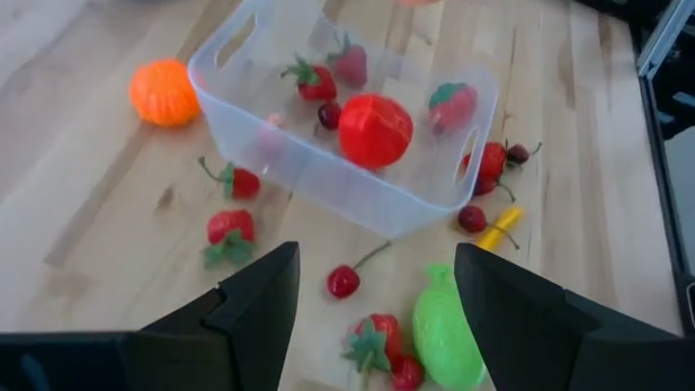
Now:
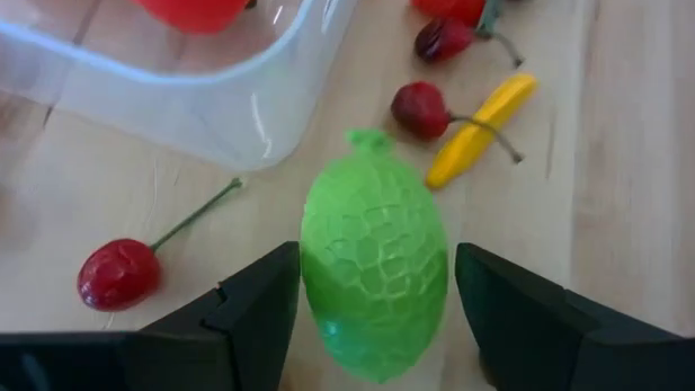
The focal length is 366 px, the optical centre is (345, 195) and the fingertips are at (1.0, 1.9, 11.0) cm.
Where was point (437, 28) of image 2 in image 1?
[479, 182]
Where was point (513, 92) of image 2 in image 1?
[513, 216]
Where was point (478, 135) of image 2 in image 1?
[499, 234]
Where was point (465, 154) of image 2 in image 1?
[494, 242]
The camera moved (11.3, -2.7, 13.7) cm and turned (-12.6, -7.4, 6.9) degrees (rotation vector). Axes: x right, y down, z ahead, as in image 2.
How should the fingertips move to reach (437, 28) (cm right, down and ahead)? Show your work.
In image 1: (479, 182)
Lens distortion: small
Without the rotation = (479, 182) rotated by (12.6, 7.4, -6.9) degrees = (534, 75)
Shift in x = 534 - 437 = 97 px
Pixels from centre = 534 - 345 = 189 px
Depth = (focal length * move right - pixels from centre * move ahead) / shift = (366 * 11.3 - 189 * 13.7) / 97 = (4135.8 - 2589.3) / 97 = 1546.5 / 97 = 15.9 cm
Right of the camera = (x - centre x) * depth / focal length = (437 - 345) * 15.9 / 366 = 4.0 cm
Down from the camera = (y - centre y) * depth / focal length = (28 - 195) * 15.9 / 366 = -7.3 cm
Offset = (right, down, depth) - fingertips = (4.0, -7.3, 15.9) - (1.0, 1.9, 11.0) = (3.0, -9.2, 4.9) cm
Between the fingers? no
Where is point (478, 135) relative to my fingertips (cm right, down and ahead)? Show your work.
In image 1: (499, 234)
Lens distortion: small
Without the rotation = (499, 234) rotated by (12.6, 7.4, -6.9) degrees = (558, 130)
Shift in x = 558 - 478 = 80 px
Pixels from centre = 558 - 345 = 213 px
Depth = (focal length * move right - pixels from centre * move ahead) / shift = (366 * 11.3 - 213 * 13.7) / 80 = (4135.8 - 2918.1) / 80 = 1217.7 / 80 = 15.2 cm
Right of the camera = (x - centre x) * depth / focal length = (478 - 345) * 15.2 / 366 = 5.5 cm
Down from the camera = (y - centre y) * depth / focal length = (135 - 195) * 15.2 / 366 = -2.5 cm
Offset = (right, down, depth) - fingertips = (5.5, -2.5, 15.2) - (1.0, 1.9, 11.0) = (4.5, -4.4, 4.2) cm
Between the fingers? no
